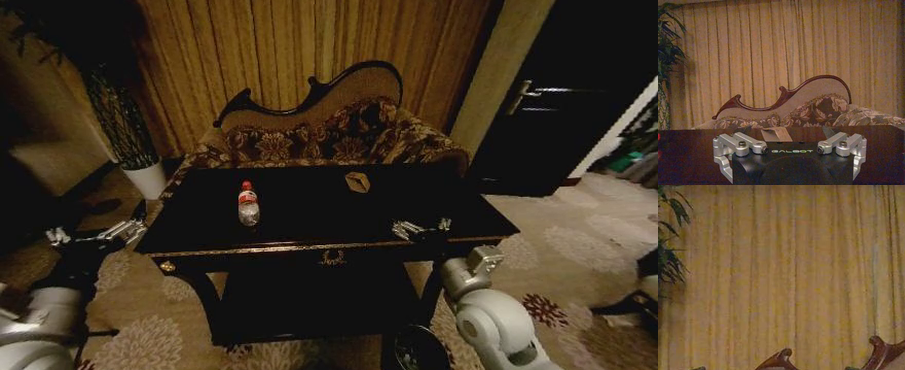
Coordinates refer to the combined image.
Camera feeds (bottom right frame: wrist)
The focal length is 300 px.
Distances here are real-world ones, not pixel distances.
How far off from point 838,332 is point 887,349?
569 millimetres

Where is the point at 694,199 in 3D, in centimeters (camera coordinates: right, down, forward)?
(-75.3, -67.1, 256.3)

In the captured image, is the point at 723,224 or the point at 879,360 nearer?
the point at 879,360

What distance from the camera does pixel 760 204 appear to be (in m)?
2.54

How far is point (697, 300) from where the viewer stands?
2429 millimetres

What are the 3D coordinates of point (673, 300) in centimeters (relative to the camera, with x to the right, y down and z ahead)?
(-91.0, 19.5, 242.1)

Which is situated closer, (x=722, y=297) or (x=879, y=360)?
(x=879, y=360)

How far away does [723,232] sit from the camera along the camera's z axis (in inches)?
98.90

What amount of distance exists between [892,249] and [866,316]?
582 millimetres

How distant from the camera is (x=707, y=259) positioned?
248.1 cm

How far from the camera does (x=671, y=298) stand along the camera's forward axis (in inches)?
95.39

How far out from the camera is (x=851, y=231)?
2.48 m

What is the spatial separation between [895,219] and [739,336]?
160.0 cm

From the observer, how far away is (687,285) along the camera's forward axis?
244.6 cm

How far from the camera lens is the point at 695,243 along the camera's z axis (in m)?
2.50

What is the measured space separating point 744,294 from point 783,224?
67.1 centimetres

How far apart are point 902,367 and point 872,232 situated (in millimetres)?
1148

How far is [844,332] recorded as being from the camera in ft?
7.82

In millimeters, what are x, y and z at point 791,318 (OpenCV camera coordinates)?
(77, 338, 2397)

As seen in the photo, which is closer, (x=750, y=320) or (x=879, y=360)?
(x=879, y=360)

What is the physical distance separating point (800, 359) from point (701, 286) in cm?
102.1
